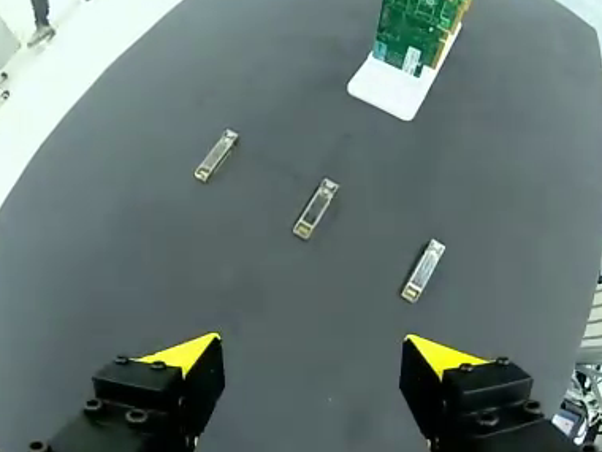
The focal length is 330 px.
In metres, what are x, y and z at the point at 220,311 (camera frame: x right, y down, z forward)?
(-0.068, 0.072, 0.270)

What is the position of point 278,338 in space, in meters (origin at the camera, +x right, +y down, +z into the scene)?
(-0.020, 0.092, 0.262)

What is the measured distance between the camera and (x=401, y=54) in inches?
11.51

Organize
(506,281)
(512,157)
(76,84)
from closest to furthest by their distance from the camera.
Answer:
(506,281), (512,157), (76,84)

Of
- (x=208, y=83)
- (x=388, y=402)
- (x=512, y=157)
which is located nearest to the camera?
(x=388, y=402)

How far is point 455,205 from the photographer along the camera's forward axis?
0.979ft

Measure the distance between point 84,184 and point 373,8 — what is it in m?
0.444

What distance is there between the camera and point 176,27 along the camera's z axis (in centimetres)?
39.6

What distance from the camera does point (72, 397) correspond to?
9.36 inches

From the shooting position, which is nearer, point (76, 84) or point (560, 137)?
point (560, 137)

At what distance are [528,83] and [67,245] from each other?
23.95 inches

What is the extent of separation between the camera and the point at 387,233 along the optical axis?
29.1 cm

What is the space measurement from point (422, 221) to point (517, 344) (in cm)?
15.4

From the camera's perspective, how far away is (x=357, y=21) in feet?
1.274

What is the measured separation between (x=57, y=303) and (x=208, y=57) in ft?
1.094

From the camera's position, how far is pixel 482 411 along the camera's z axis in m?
0.059

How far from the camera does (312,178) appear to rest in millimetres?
310

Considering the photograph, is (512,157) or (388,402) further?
(512,157)

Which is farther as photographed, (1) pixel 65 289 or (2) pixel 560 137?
(2) pixel 560 137

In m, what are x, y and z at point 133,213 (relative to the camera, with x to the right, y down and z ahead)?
(-0.166, -0.012, 0.302)

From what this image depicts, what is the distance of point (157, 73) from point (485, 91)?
1.362 ft

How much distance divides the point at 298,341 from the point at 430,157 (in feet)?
0.715

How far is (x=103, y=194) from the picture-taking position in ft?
1.018
